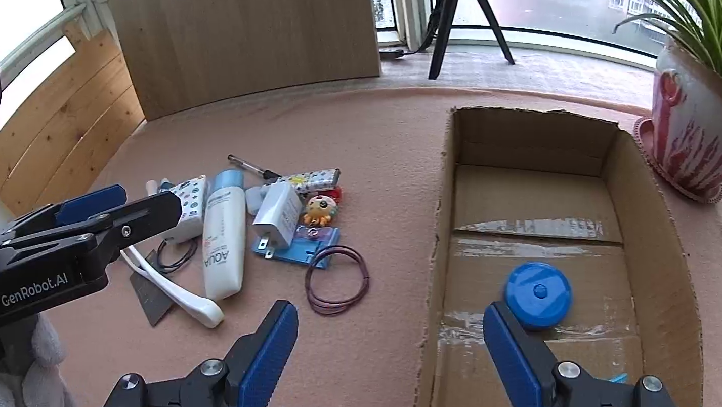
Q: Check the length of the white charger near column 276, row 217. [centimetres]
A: 6.7 cm
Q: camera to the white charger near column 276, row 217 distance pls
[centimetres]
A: 23.4 cm
